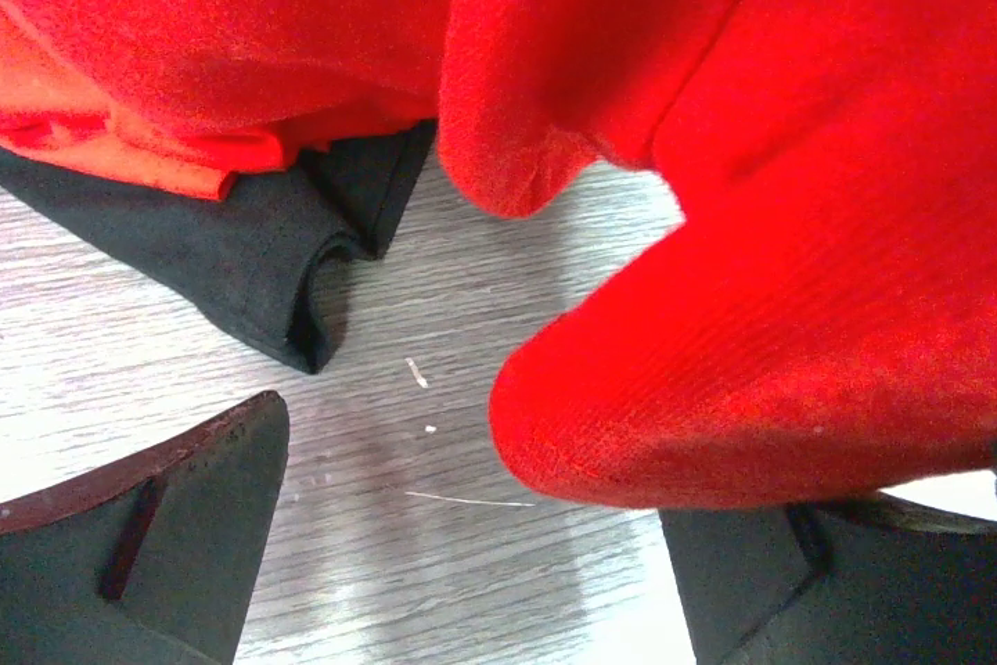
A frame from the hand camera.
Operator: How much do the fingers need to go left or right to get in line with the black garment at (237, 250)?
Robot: 2.5 inches left
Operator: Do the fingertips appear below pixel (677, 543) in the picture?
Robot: no
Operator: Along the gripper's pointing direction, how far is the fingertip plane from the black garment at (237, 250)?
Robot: 1.7 inches
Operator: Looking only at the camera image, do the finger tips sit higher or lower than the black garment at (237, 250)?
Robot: lower
